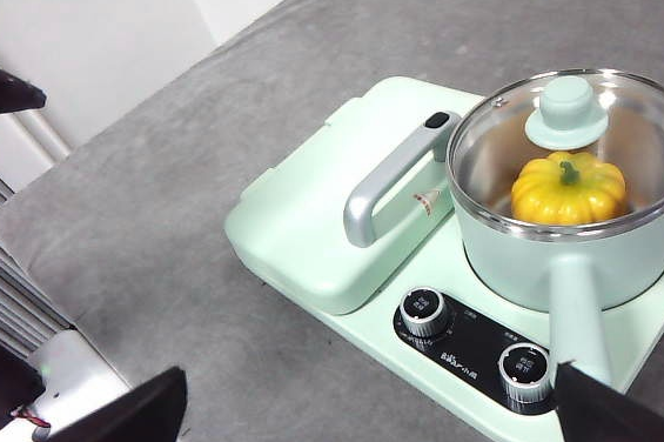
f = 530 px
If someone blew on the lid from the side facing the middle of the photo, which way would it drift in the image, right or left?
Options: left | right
right

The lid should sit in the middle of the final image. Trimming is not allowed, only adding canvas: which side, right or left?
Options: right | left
right

